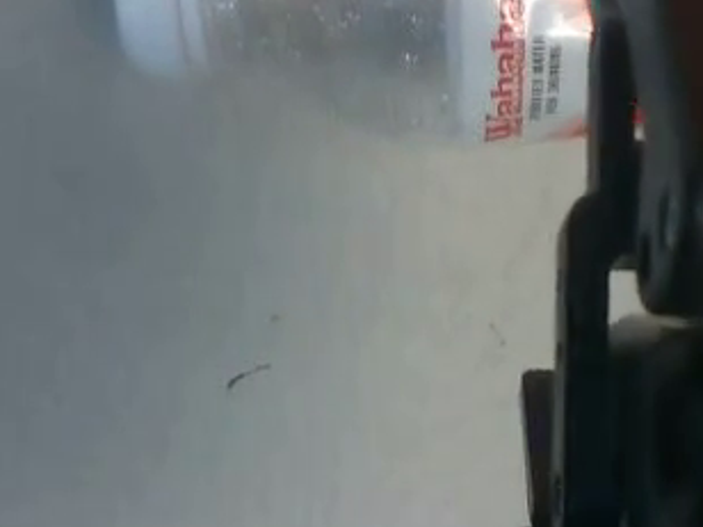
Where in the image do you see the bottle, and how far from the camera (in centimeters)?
[393, 1], 29.0 centimeters

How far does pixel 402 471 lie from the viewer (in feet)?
1.499

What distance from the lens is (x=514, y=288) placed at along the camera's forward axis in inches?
16.18

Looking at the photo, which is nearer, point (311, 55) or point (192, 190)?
point (311, 55)

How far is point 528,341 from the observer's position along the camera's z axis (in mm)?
424

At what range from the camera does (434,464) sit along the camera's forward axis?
17.92 inches

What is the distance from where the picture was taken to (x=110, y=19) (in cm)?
35.5

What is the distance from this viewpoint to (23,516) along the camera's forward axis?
18.22 inches

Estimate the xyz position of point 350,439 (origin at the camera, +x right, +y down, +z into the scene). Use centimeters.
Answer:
(-0.1, 5.7, 44.6)

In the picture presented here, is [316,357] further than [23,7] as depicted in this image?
Yes

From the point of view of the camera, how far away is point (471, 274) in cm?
40.7

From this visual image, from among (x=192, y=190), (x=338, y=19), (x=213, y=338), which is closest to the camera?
(x=338, y=19)

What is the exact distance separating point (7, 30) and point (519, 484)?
0.220 m

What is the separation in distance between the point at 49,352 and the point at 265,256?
0.074 metres

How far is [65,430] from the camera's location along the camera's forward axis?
440mm

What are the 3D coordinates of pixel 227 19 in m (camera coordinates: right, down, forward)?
(-0.026, -0.052, 0.304)

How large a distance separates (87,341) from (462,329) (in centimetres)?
11.2

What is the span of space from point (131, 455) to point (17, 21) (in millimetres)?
152
